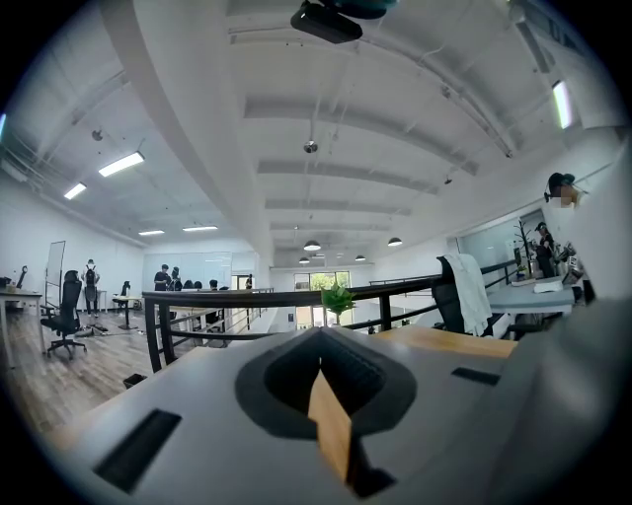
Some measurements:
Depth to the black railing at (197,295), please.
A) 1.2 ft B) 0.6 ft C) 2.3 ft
C) 2.3 ft
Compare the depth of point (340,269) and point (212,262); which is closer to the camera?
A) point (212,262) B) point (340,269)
A) point (212,262)
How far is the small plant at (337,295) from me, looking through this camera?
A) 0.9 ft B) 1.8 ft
B) 1.8 ft
